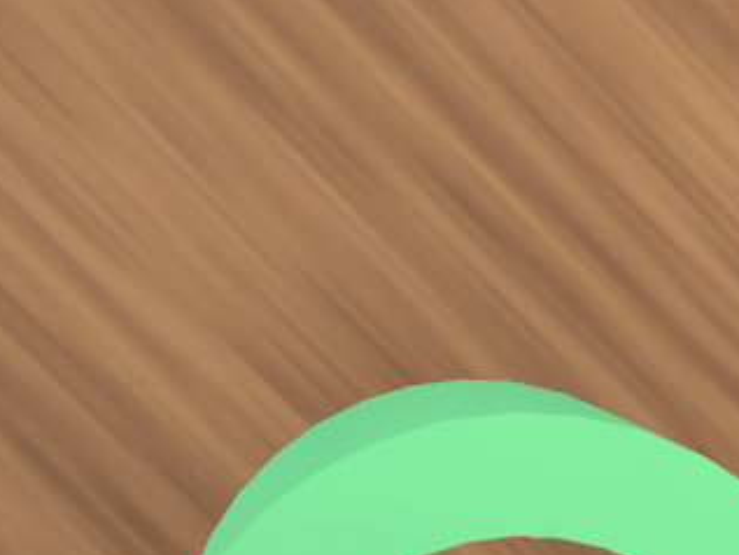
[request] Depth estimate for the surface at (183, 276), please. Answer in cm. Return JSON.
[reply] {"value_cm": 19.5}
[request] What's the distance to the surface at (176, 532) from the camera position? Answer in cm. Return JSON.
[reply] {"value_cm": 19.5}
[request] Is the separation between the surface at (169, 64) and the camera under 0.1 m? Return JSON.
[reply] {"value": false}
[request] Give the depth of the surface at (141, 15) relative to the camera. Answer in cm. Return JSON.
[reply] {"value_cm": 19.5}
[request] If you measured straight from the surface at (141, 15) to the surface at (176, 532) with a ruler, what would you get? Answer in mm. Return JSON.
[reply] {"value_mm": 95}
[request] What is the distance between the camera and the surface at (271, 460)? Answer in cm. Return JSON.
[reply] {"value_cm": 19.3}
